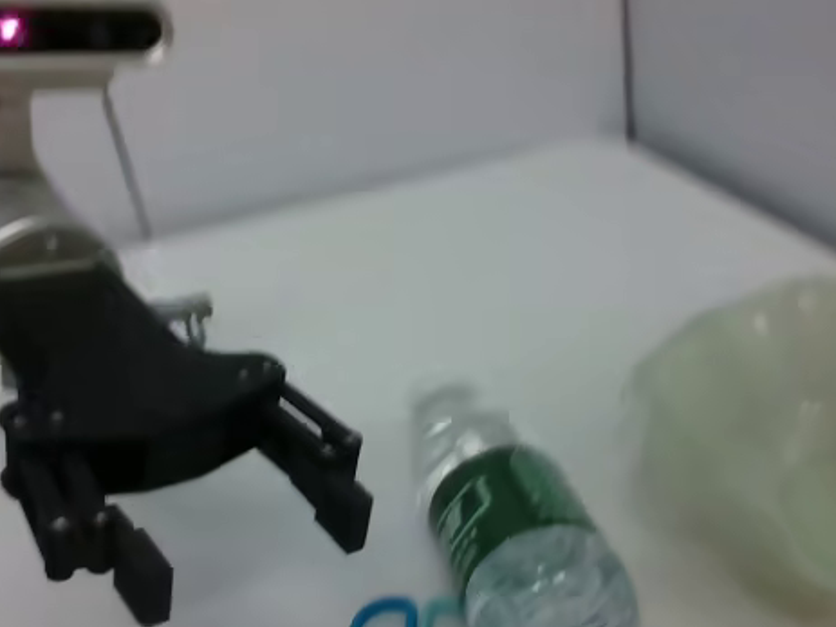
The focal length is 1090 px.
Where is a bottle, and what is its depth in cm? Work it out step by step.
Location: (544, 584)
Edges: (450, 564), (585, 513)
Apparent size = √((585 - 450)² + (564 - 513)²) = 144 px
True size ≈ 5.3 cm
Depth = focal length · true size / apparent size = 1090 · 5.3 / 144 = 40.1 cm
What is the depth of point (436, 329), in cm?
65.4
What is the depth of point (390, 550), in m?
0.479
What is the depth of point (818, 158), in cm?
68.0
